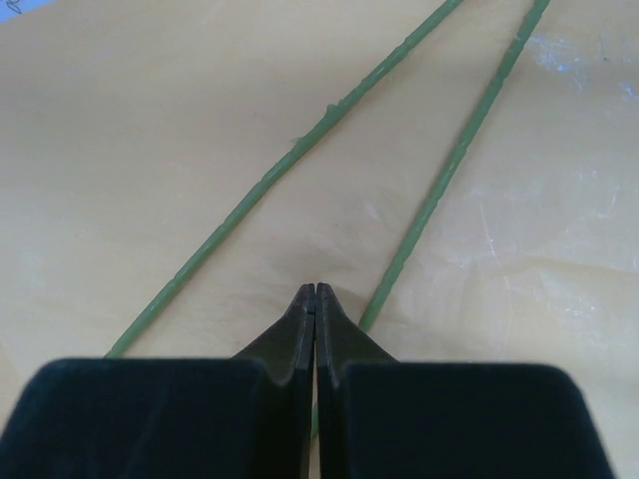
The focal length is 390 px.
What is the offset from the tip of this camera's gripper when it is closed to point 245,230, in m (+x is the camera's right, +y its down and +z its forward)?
(-0.029, -0.025, 0.008)

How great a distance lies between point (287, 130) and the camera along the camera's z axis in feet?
0.519

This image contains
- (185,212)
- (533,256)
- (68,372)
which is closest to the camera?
(68,372)

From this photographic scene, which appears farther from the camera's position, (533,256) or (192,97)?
(192,97)

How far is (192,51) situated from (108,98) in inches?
1.71

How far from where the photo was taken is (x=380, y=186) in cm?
15.1

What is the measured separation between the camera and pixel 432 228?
0.483 ft

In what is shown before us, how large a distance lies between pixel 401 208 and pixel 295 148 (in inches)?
1.91

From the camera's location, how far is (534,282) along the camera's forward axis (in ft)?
0.460

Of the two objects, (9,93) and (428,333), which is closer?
(428,333)

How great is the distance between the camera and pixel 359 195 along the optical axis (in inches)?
5.98

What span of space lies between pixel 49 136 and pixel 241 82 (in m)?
0.093

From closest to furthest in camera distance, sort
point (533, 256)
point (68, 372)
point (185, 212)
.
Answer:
point (68, 372) < point (533, 256) < point (185, 212)

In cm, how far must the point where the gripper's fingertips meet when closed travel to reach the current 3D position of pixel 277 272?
1.8

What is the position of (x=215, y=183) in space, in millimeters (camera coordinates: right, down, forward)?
(-43, -25, 161)

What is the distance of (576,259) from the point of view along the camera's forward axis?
139mm

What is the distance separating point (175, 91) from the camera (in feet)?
0.551

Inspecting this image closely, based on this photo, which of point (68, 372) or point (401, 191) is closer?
point (68, 372)

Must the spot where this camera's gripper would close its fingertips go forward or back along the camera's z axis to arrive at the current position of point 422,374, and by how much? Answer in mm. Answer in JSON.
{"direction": "back", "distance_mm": 116}

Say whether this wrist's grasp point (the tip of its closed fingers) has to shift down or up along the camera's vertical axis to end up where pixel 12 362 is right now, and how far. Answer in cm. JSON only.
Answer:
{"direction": "down", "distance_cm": 3.3}

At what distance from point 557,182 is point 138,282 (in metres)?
0.168

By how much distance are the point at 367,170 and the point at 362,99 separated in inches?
1.13

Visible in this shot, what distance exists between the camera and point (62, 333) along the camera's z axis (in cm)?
16.6

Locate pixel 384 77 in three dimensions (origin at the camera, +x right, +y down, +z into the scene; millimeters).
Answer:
(26, -66, 154)

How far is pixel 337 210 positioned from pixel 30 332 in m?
0.144

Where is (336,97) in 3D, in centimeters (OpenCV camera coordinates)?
(0.7, -5.9, 15.6)

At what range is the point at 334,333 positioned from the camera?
95mm
